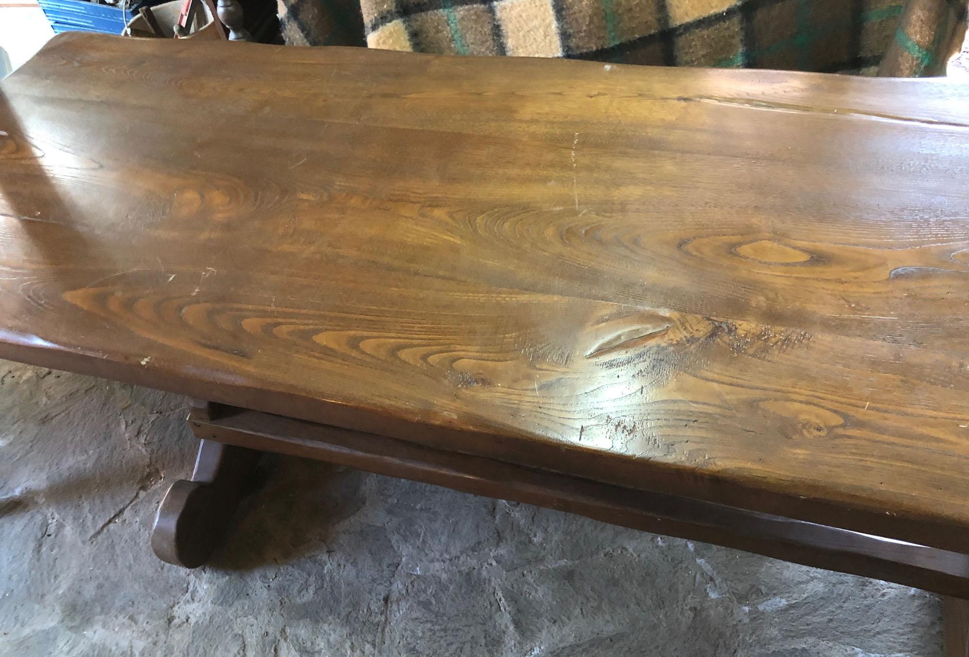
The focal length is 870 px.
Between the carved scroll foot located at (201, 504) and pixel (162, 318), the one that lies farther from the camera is the carved scroll foot located at (201, 504).
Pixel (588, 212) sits 109.8 cm from the camera.
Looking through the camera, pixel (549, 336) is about 97.0 cm away.
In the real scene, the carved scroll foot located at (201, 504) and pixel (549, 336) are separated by 75.2 cm, point to point.
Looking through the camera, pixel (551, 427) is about 90.3 cm away.
